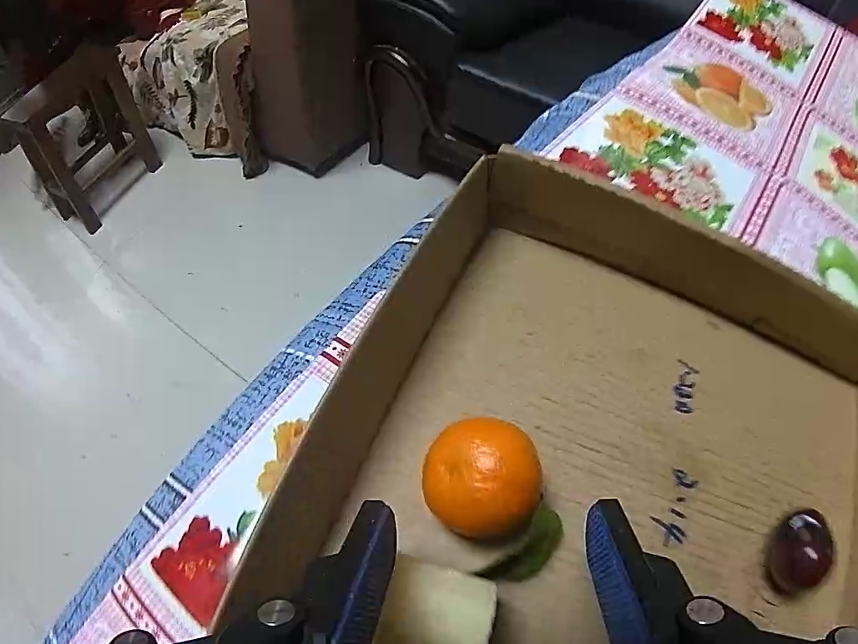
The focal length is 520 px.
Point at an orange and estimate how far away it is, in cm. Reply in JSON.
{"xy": [482, 477], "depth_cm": 13.5}
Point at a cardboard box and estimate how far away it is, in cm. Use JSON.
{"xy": [673, 284], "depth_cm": 20.7}
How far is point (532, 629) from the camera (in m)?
0.15
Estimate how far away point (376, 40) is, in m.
1.03
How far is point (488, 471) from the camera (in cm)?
13.6
